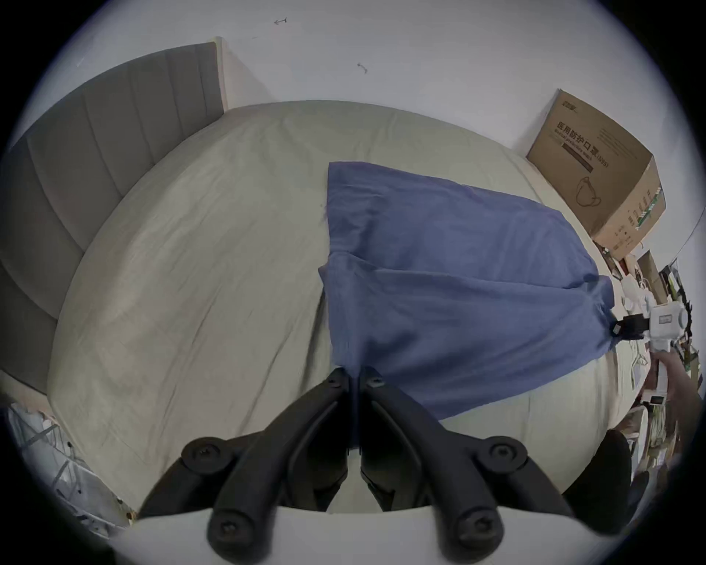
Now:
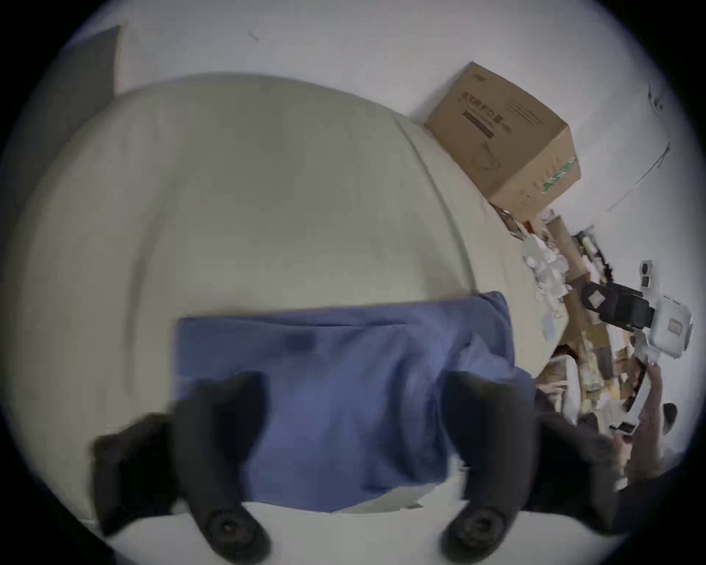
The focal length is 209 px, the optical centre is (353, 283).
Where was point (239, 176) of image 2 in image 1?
[412, 206]
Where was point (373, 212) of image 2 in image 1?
[525, 255]
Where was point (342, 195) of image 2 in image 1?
[502, 237]
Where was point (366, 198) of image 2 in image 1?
[518, 240]
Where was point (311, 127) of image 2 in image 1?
[450, 162]
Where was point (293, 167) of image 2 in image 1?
[456, 204]
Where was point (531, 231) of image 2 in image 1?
[626, 270]
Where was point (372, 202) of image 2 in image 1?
[523, 245]
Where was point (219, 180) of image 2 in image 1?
[395, 207]
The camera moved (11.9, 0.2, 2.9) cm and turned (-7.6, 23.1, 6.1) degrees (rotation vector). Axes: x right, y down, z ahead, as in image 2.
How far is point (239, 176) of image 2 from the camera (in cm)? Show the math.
Match in image 1: (412, 206)
Lens distortion: too large to triangulate
Depth ≈ 24.1 cm
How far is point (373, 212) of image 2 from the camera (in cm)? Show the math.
Match in image 1: (525, 255)
Lens distortion: too large to triangulate
Depth ≈ 31.5 cm
